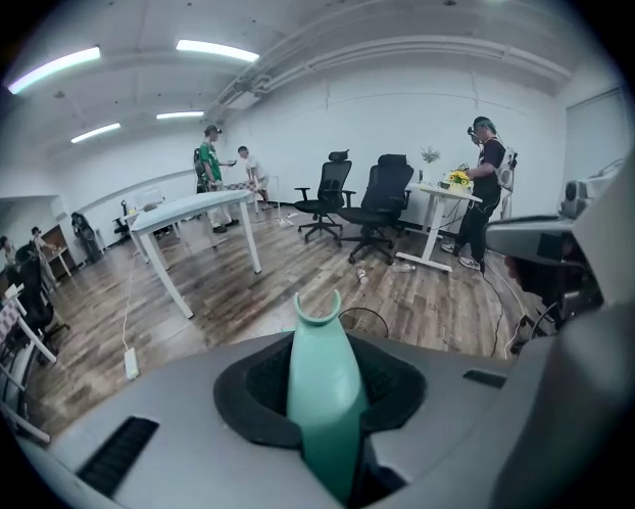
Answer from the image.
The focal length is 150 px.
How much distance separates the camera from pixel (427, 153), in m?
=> 1.058 m
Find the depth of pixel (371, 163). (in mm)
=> 2261 mm
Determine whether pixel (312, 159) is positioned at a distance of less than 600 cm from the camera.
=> yes
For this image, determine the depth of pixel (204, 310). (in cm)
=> 98.3 cm
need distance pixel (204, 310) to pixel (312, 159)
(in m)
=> 3.090 m
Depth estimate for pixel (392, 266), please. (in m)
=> 1.412 m
